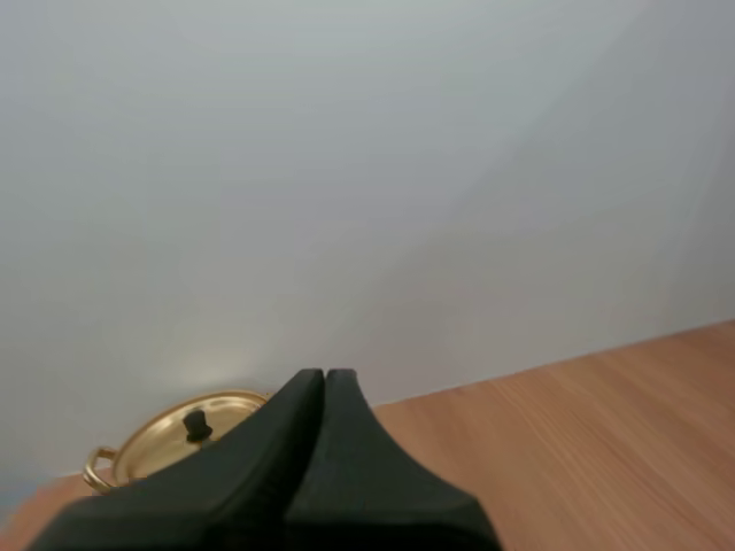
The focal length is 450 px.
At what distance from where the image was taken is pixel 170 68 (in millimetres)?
432

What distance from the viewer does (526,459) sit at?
480 mm

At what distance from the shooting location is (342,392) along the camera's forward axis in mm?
107

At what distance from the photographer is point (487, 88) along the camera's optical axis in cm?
50.8

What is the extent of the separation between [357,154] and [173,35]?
0.212 m

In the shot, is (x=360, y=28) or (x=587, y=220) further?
(x=587, y=220)

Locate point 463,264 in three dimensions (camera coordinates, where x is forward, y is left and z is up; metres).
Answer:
(0.575, -0.113, 0.013)

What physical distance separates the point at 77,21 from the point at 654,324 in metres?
0.813

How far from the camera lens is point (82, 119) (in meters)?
0.431

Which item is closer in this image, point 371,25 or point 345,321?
point 371,25

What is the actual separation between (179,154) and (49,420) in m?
0.364

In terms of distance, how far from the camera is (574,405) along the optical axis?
21.65 inches

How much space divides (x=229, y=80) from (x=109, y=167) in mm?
149

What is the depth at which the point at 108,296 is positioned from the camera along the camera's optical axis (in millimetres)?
496

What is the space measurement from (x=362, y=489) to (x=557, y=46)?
1.895ft

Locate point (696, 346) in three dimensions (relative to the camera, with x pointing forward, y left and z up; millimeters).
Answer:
(627, -455, -102)

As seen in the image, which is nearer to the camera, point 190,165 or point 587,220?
point 190,165

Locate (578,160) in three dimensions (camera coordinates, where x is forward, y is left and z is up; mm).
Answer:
(561, -256, 145)

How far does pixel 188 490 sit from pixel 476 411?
55.0 centimetres

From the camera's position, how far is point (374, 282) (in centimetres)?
55.8

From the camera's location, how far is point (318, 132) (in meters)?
0.483
